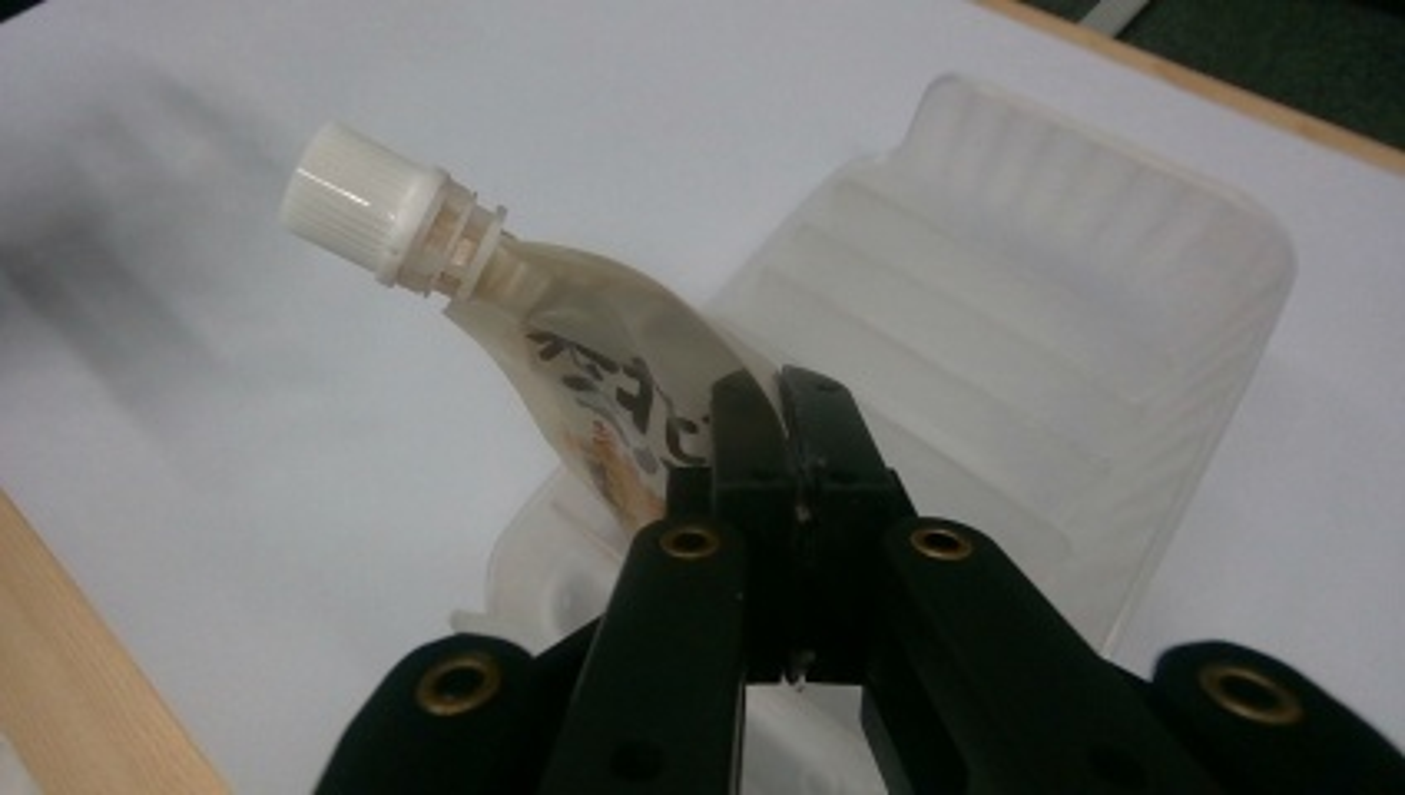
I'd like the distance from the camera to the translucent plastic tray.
Looks like 0.244 meters.
